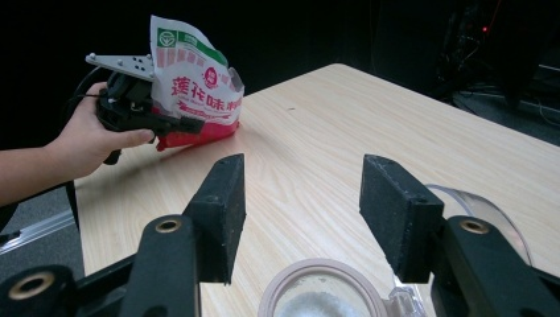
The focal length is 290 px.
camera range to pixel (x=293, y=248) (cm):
32
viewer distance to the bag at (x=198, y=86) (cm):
38
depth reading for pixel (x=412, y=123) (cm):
48
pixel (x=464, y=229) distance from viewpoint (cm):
6
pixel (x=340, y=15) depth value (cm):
150
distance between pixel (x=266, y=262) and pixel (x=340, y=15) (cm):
151
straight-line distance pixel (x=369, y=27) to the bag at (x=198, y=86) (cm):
136
